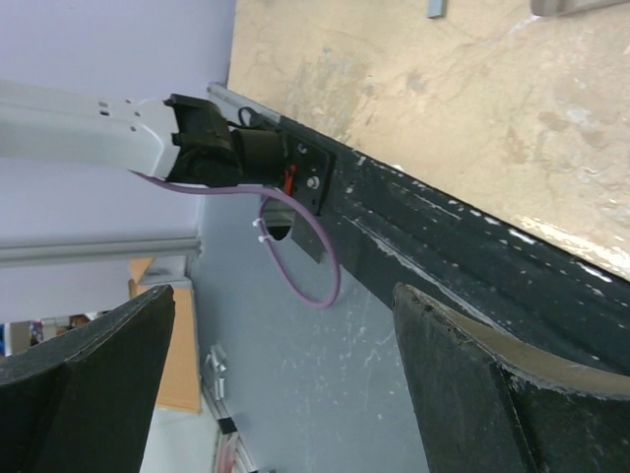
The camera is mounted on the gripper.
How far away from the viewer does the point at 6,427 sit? ~5.7 cm
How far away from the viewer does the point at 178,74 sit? ~68.2 cm
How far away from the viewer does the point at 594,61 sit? ~24.1 cm
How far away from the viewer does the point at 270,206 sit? ~54.6 cm
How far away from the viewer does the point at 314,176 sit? ~45.6 cm
